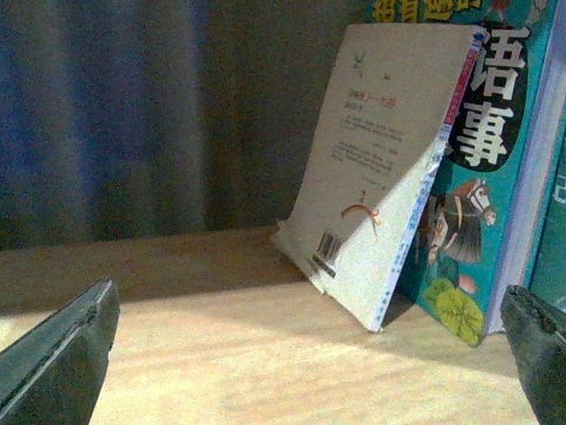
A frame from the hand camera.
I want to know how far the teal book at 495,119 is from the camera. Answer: 28.0 centimeters
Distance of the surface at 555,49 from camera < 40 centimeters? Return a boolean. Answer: true
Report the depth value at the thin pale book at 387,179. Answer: 33.0 centimeters
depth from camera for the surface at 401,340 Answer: 32.2 centimeters
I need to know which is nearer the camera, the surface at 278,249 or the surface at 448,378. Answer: the surface at 448,378
